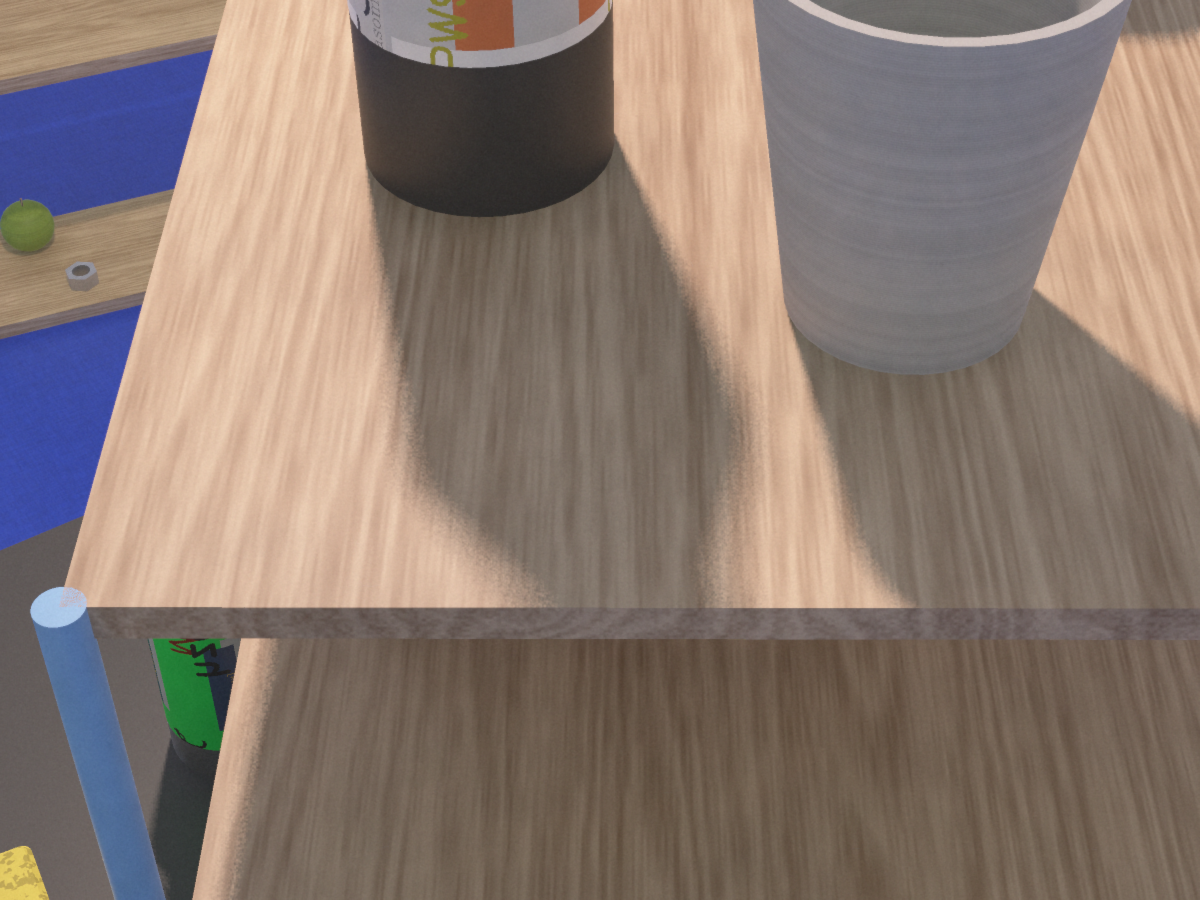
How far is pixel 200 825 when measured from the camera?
701mm

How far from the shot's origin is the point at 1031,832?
0.515m

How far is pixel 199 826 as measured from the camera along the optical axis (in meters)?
0.700

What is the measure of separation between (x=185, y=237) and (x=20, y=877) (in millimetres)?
266

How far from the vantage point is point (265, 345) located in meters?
0.442

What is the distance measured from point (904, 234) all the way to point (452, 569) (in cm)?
10.9

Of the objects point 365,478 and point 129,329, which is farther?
point 129,329

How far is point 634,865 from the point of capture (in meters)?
0.509

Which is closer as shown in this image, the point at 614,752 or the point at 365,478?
the point at 365,478

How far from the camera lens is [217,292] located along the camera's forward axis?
0.455 meters

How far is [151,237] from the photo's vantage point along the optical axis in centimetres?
242.4

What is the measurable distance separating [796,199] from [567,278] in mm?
65

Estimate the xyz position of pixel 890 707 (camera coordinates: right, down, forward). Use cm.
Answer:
(7.7, 6.8, 54.5)

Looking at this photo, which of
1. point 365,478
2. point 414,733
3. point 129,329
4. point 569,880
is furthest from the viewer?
point 129,329

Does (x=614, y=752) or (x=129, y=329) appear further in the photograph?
(x=129, y=329)

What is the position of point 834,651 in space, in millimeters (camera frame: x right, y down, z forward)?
(63, 55, 560)

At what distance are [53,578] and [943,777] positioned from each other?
39.4 centimetres

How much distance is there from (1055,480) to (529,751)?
7.16 inches

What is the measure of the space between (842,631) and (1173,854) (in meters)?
0.168

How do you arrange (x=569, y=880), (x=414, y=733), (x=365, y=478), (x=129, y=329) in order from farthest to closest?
(x=129, y=329), (x=414, y=733), (x=569, y=880), (x=365, y=478)

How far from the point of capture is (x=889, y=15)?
1.434ft

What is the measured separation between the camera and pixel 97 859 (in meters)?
0.691

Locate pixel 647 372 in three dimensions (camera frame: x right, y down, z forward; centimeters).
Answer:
(1.0, -1.6, 43.4)
